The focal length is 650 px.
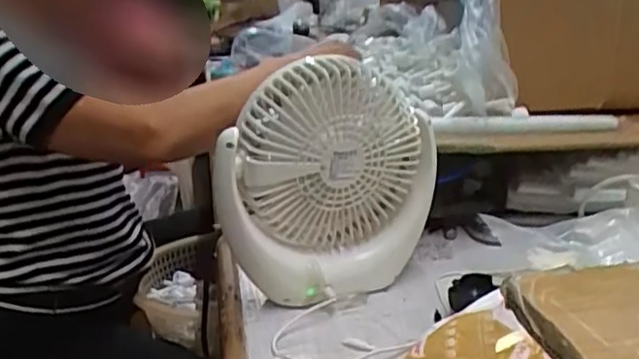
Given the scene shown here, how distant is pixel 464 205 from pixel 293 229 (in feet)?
1.006

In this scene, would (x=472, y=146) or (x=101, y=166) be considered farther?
(x=101, y=166)

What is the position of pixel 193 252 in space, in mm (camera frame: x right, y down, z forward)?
(-216, 126, 1121)

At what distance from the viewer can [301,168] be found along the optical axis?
545 mm

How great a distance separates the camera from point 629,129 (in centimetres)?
72.5

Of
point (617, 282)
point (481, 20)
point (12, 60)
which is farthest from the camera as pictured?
point (481, 20)

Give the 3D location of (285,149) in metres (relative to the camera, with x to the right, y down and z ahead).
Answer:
(-0.029, -0.025, 0.553)

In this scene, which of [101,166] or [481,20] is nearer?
[481,20]

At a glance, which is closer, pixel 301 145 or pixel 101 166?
pixel 301 145

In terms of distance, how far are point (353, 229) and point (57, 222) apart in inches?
16.78

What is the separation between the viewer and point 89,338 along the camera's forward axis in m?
0.864

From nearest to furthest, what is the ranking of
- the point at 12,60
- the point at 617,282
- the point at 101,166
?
the point at 617,282
the point at 12,60
the point at 101,166

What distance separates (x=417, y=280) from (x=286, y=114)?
219 mm

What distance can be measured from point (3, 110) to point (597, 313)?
633mm

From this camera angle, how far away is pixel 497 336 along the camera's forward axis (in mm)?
443

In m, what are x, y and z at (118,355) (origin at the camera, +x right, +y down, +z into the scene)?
(-0.272, 0.239, 0.885)

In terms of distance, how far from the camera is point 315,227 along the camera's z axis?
23.39 inches

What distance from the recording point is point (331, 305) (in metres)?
0.581

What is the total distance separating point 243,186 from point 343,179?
8.7 centimetres

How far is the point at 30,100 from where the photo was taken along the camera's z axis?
678mm

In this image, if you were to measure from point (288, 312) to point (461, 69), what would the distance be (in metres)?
0.347

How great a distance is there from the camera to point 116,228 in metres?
0.898

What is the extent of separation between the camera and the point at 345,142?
1.817 ft
